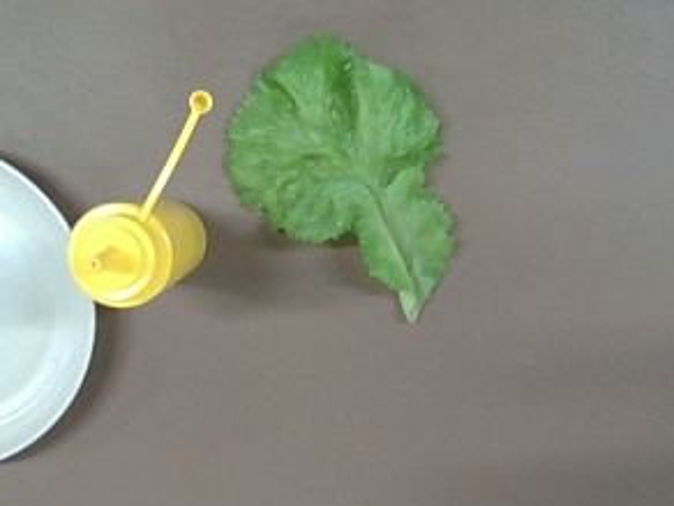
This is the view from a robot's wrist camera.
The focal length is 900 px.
> how wide would u say the leaf is
~14.2 centimetres
> Estimate the distance from the camera to the leaf.
~51.4 centimetres
